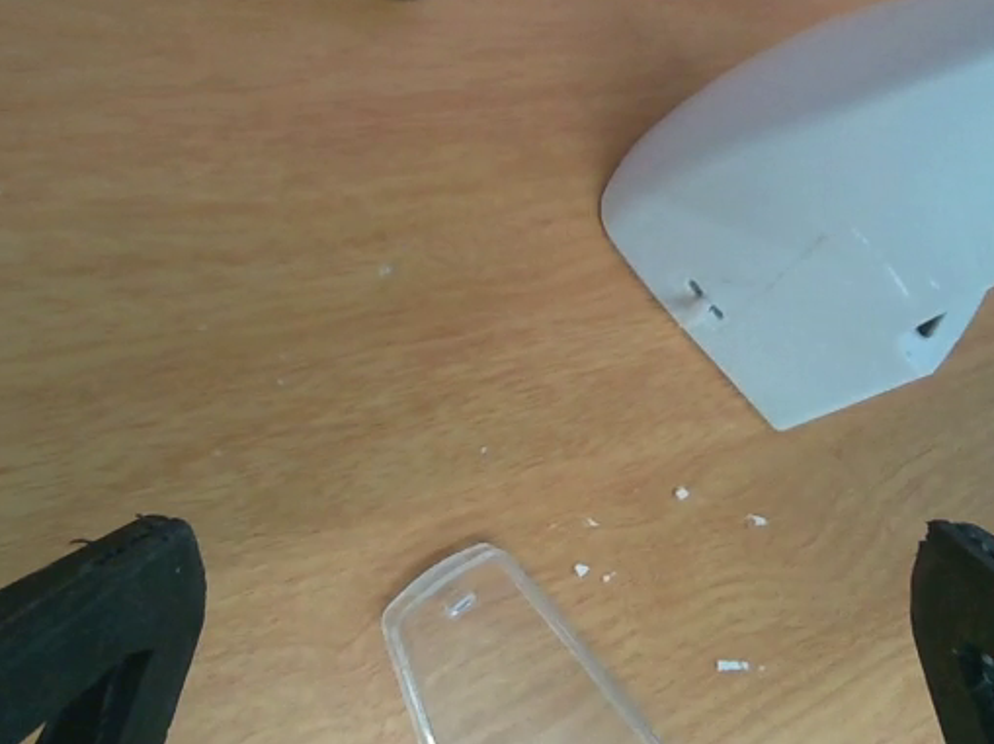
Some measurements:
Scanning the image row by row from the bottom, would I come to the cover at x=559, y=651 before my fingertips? Yes.
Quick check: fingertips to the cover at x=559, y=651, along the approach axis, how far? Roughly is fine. 3 inches.
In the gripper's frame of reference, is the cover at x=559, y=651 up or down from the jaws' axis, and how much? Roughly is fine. Down by 5 inches.
